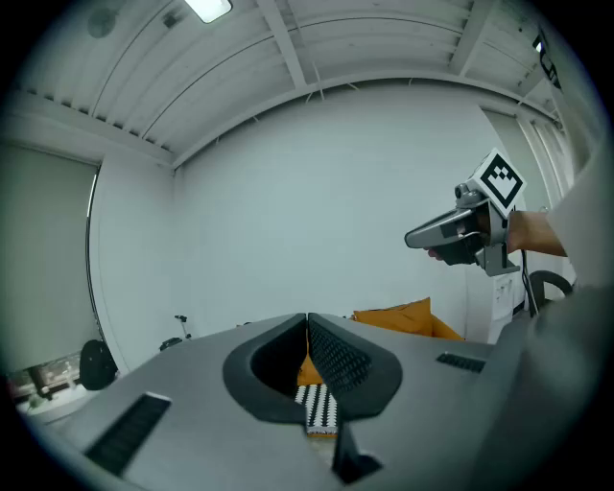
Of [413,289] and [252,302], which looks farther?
[252,302]

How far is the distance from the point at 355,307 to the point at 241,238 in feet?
4.459

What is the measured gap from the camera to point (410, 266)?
1.156 meters

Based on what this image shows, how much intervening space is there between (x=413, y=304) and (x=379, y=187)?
1.108 meters

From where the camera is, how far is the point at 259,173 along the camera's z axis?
1.491 m

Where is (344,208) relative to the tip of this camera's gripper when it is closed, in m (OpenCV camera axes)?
(0.329, -0.382, 1.186)

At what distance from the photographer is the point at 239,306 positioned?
4.876 ft

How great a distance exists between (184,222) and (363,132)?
2.576 meters

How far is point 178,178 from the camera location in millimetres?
1719

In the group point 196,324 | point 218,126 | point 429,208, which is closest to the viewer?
point 429,208

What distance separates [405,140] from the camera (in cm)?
117.2

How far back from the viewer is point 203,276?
1.609 metres

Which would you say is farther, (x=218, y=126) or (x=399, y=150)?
(x=218, y=126)

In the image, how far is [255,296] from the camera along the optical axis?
144.5 centimetres

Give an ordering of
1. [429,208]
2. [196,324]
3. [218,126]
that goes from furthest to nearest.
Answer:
[196,324]
[218,126]
[429,208]

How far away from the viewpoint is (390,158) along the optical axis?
1209 millimetres

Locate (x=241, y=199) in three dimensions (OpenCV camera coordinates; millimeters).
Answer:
(-758, -502, 1523)

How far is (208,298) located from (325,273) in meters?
1.524

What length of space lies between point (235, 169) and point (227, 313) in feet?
5.761

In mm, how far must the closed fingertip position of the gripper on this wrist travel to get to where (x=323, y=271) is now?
1229

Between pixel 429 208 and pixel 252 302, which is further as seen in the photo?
pixel 252 302

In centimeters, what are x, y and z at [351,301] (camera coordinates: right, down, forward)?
(39.7, 52.9, 125.3)

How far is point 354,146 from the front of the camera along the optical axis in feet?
4.229

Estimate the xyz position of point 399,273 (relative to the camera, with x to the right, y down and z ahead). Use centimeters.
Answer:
(82.3, 26.8, 117.3)

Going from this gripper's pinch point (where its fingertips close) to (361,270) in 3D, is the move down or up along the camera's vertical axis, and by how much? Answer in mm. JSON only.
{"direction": "down", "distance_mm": 187}

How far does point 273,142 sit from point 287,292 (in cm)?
167.9

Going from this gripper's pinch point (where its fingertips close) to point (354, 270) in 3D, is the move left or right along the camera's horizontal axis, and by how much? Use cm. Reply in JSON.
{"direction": "right", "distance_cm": 40.7}
